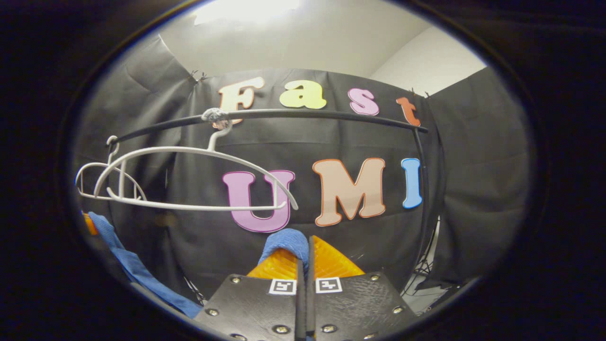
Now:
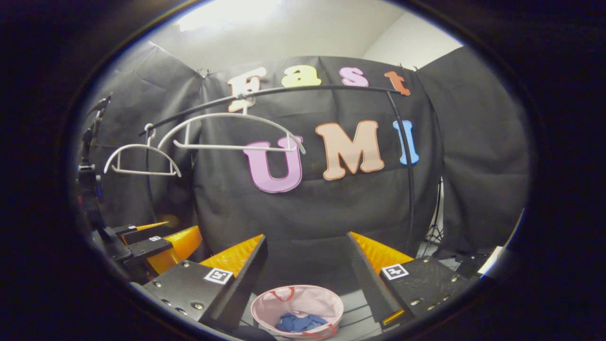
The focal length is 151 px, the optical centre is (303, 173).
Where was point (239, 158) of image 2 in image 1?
[218, 187]
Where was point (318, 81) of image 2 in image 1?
[322, 102]
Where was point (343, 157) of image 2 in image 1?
[342, 201]
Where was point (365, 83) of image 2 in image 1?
[375, 110]
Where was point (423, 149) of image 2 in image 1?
[427, 191]
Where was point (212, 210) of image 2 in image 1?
[186, 237]
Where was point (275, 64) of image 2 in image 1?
[276, 75]
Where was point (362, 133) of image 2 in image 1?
[367, 174]
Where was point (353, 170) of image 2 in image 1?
[350, 216]
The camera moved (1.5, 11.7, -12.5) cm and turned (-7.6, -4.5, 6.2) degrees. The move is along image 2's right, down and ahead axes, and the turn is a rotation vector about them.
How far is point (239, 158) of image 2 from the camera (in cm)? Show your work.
Match in image 1: (218, 187)
Lens distortion: too large to triangulate
Depth ≈ 73.3 cm
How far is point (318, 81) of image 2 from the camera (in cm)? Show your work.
Match in image 1: (322, 102)
Lens distortion: too large to triangulate
Depth ≈ 75.4 cm
